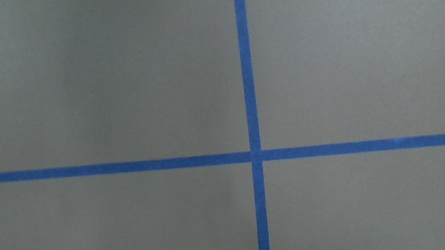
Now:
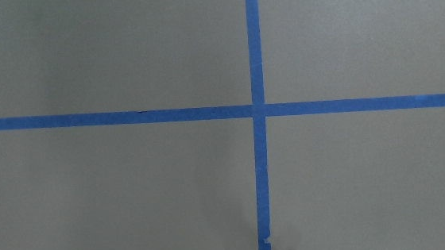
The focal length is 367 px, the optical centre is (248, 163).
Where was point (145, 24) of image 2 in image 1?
[157, 85]
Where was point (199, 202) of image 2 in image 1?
[207, 237]
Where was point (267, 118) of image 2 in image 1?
[264, 162]
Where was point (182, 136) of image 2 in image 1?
[191, 181]
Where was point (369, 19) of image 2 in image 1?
[351, 72]
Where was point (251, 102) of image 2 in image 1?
[249, 149]
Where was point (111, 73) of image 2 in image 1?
[129, 128]
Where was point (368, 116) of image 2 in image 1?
[352, 158]
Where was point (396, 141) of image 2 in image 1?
[378, 179]
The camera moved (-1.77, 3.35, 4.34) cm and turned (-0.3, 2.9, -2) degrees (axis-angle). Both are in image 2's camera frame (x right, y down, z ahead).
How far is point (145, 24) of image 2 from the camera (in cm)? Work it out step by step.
Same point in image 1: (157, 85)
Lens distortion: small
With the camera's turn undone = (157, 85) rotated by (0.3, -2.9, 2) degrees = (140, 78)
Shift in y = 78 - 24 = 54 px
Pixels from centre = 78 - 163 = -85 px
Depth = (focal length · move down - pixels from centre · move ahead) / shift = (367 · 3.35 - (-85) · 4.34) / 54 = (1229.45 - (-368.9)) / 54 = 1598.35 / 54 = 29.6 cm
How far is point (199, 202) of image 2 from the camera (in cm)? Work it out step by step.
Same point in image 1: (207, 237)
Lens distortion: small
With the camera's turn undone = (207, 237) rotated by (0.3, -2.9, 2) degrees = (186, 234)
Shift in y = 234 - 202 = 32 px
Pixels from centre = 234 - 163 = 71 px
Depth = (focal length · move down - pixels from centre · move ahead) / shift = (367 · 3.35 - 71 · 4.34) / 32 = (1229.45 - 308.14) / 32 = 921.31 / 32 = 28.8 cm
